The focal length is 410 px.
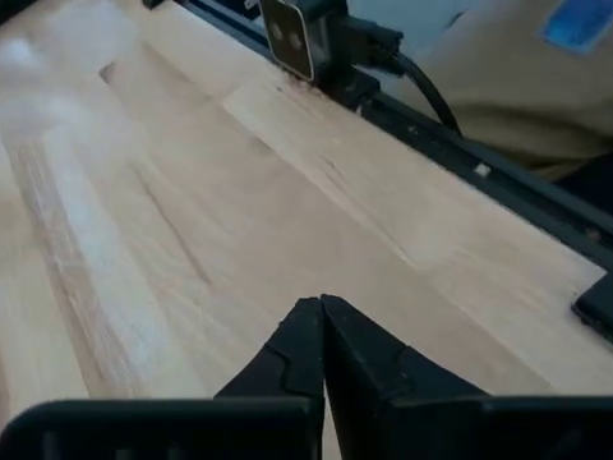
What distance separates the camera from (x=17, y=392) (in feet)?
0.602

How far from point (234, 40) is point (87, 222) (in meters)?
0.159

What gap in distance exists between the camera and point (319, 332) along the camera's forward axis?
8.2 centimetres

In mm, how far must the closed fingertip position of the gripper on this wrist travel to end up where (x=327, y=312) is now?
16

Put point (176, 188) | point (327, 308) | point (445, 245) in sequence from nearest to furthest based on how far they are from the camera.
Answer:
point (327, 308) < point (445, 245) < point (176, 188)

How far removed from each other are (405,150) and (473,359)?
0.099 meters

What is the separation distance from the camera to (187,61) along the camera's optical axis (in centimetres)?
28.9

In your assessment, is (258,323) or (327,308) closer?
(327,308)

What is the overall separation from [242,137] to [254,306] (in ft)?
0.337

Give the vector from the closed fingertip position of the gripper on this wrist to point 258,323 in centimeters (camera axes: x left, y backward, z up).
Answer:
(2.3, -6.2, -1.9)

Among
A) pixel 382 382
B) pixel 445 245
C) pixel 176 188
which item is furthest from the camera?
pixel 176 188

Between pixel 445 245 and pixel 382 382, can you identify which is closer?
pixel 382 382

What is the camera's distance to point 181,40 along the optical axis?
0.306 m

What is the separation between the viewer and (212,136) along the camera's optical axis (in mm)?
239

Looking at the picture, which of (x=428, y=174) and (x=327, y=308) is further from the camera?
(x=428, y=174)

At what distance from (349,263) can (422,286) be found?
0.100ft

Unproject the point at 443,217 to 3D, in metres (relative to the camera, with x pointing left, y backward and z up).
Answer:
(-0.056, -0.176, 0.005)

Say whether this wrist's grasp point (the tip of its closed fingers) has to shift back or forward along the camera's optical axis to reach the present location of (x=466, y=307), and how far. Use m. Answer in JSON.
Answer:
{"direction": "forward", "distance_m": 0.045}

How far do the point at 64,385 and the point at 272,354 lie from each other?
158 mm

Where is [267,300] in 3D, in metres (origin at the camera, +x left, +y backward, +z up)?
(0.017, -0.176, -0.030)

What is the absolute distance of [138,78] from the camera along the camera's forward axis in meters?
0.296

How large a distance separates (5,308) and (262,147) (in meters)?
0.166

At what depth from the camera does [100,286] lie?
204mm

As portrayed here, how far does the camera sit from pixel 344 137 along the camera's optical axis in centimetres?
21.2

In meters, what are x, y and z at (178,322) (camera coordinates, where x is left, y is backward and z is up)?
(0.058, -0.181, -0.042)

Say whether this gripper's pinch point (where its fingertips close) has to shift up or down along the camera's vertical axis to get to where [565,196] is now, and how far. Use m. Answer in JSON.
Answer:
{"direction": "up", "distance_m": 0.033}

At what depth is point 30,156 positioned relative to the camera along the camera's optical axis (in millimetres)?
285
